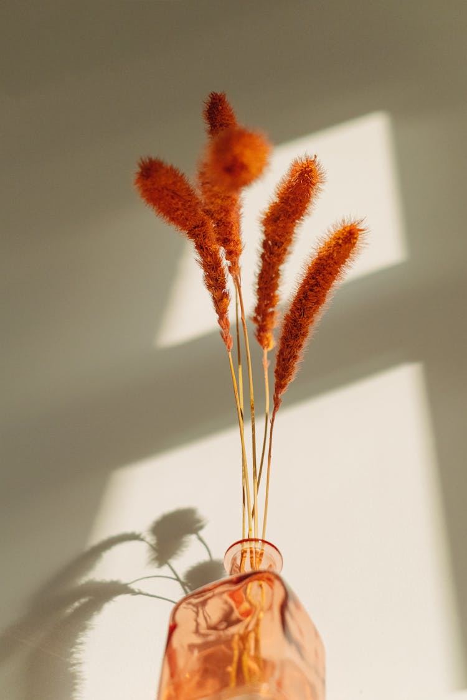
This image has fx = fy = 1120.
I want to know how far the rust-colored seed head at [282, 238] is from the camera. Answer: Roughly 58.7 centimeters.
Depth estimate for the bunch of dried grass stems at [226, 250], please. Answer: Roughly 61.6 centimeters.
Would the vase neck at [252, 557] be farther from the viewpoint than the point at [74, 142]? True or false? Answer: False.
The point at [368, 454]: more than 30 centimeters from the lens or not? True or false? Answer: True.
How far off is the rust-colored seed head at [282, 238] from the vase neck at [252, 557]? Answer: Roughly 18.0 centimeters.
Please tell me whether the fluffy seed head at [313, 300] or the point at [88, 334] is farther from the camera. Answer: The point at [88, 334].
